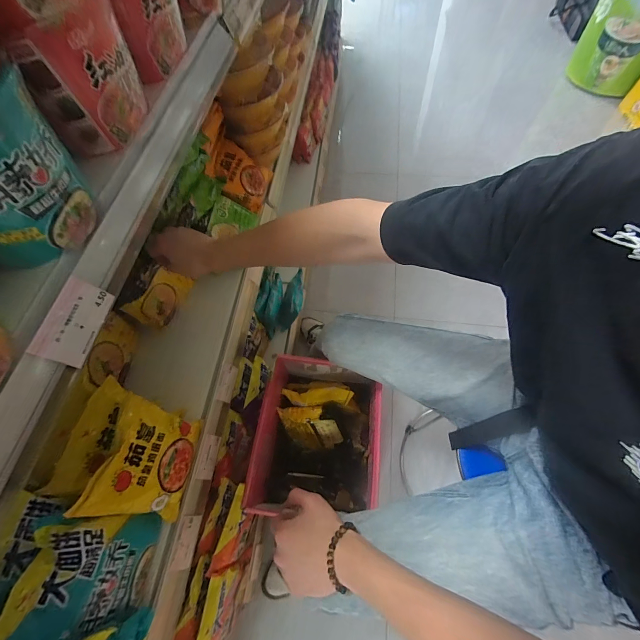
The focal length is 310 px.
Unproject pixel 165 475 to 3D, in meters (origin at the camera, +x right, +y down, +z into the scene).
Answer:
(-0.218, 0.220, 0.435)

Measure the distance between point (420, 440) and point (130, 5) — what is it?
1080 mm

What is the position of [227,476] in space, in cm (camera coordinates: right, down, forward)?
(-21.0, 35.6, 70.3)

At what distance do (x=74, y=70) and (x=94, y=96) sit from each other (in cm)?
2.2

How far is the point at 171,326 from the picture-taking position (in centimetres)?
70.8

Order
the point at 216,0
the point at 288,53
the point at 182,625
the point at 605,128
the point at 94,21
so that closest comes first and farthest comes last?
the point at 94,21 → the point at 216,0 → the point at 182,625 → the point at 288,53 → the point at 605,128

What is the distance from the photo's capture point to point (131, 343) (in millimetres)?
587

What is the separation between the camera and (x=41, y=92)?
10.34 inches

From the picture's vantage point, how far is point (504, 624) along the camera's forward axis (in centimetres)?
26.5

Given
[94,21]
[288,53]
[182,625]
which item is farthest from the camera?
[288,53]

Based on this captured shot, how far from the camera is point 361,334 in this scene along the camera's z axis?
0.55 meters

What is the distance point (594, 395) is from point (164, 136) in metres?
0.51

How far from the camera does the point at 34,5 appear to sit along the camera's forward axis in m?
0.22

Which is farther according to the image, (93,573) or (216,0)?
(216,0)

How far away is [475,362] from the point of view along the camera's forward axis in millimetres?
500

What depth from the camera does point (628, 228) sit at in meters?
0.19

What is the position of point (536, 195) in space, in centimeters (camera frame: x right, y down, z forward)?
(16.4, -9.4, 23.4)

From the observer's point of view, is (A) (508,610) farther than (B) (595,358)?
Yes

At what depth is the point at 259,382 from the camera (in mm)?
791

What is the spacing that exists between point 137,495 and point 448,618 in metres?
0.38

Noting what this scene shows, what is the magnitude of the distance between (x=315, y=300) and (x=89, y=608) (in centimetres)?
100.1

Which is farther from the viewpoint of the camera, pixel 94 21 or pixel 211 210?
pixel 211 210

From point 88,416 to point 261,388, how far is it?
0.41 meters
